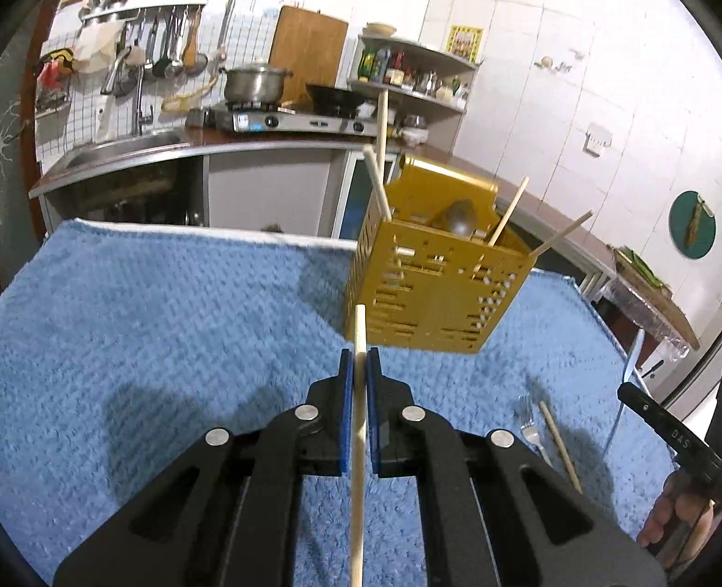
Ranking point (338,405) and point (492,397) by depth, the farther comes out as point (492,397).
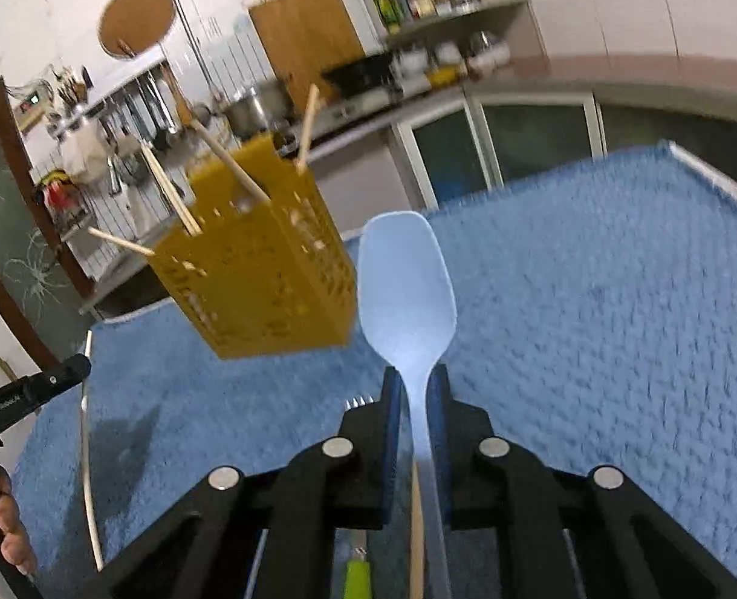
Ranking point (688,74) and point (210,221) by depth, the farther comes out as point (688,74).
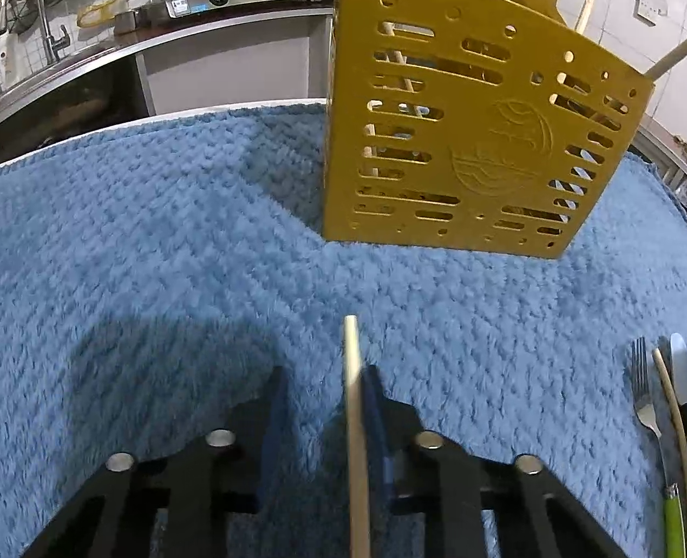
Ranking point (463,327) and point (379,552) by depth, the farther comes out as point (463,327).
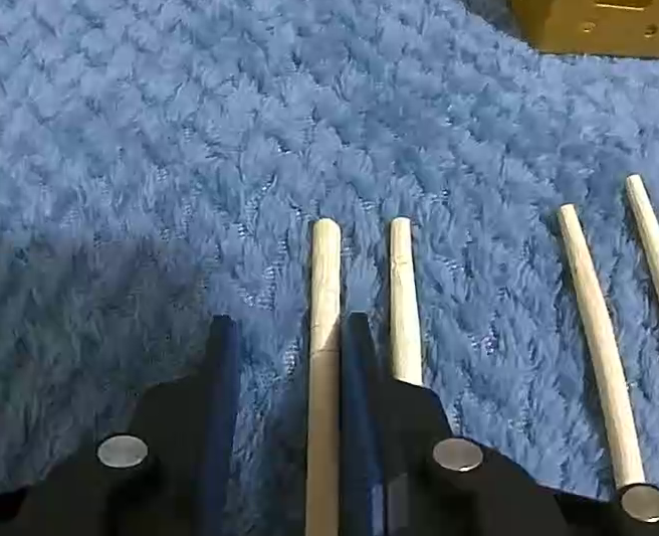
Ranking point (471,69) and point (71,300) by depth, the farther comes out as point (471,69).
